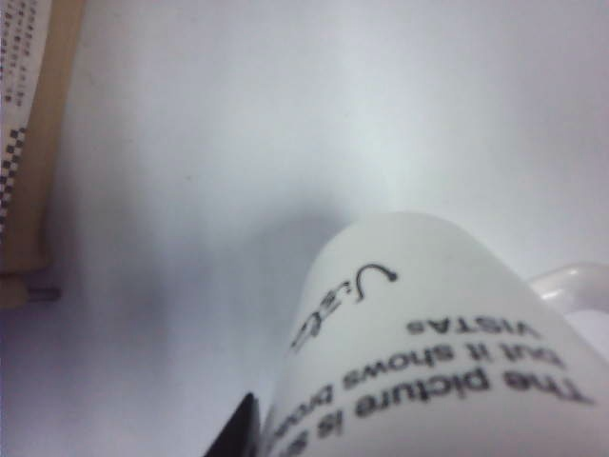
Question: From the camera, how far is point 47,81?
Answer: Around 7.4 inches

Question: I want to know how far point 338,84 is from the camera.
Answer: Around 8.7 inches

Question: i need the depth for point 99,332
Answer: Around 7.9 inches

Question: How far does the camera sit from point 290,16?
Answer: Around 8.7 inches

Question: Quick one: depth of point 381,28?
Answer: Around 8.9 inches

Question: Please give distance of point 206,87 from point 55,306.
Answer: Around 4.9 inches

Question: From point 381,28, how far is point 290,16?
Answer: Around 1.9 inches

